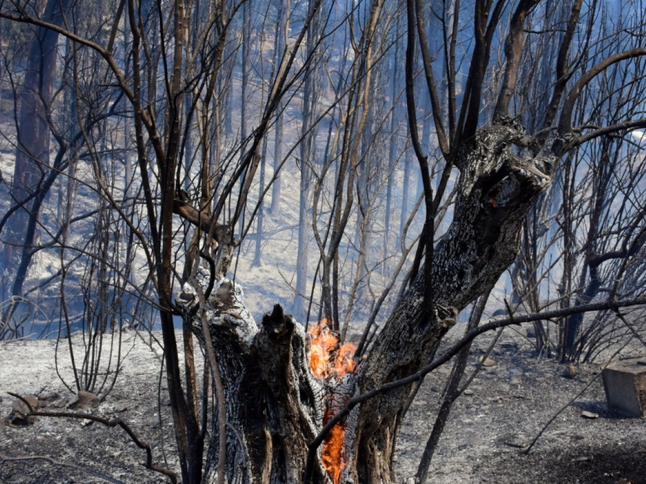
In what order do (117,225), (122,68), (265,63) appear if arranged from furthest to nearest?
1. (265,63)
2. (122,68)
3. (117,225)

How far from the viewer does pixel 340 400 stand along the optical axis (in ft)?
7.22

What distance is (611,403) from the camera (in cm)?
423

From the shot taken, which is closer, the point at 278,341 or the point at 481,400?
the point at 278,341

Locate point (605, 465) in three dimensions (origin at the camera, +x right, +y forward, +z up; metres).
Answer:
(1.67, 3.15, -1.32)

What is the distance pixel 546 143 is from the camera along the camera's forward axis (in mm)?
1993

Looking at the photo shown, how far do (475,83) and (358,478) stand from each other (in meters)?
1.56

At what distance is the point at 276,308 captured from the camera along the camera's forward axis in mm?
1780

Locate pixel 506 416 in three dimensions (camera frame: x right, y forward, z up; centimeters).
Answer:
(155, 456, -147)

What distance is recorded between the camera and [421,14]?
6.02 ft

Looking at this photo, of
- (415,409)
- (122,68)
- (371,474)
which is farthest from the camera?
(122,68)

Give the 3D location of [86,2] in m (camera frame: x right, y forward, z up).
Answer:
(-3.57, 8.65, 3.64)

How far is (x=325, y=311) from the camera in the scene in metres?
3.14

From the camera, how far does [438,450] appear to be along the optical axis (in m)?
4.05

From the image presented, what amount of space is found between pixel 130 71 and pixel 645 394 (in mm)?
5906

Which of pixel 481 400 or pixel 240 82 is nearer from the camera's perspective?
pixel 481 400

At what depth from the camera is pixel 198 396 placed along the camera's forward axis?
3733mm

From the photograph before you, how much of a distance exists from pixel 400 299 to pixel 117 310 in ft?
8.45

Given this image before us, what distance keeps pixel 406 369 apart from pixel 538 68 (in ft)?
16.9

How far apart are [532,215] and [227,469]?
12.1 feet

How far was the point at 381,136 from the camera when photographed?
38.2 ft

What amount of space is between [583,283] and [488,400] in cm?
166
